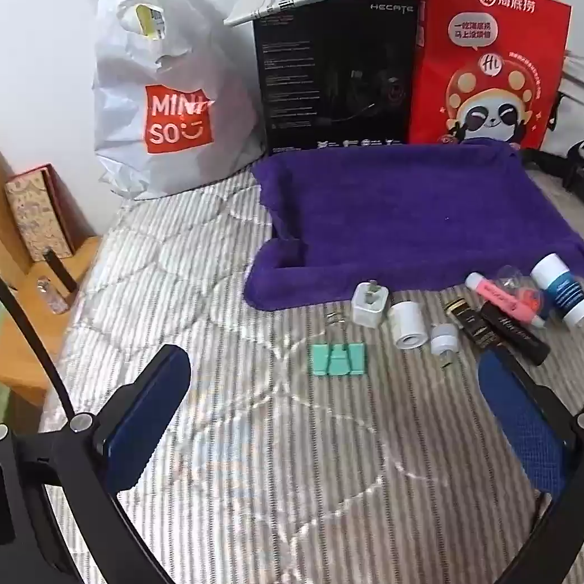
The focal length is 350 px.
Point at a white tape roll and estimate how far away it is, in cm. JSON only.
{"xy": [407, 324], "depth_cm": 27.1}
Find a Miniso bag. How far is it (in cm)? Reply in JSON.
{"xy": [176, 121], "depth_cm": 35.2}
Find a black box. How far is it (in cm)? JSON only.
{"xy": [335, 60], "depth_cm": 39.7}
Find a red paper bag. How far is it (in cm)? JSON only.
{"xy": [492, 42], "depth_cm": 37.0}
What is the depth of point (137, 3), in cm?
23.7
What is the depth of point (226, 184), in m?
0.460
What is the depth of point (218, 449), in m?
0.220
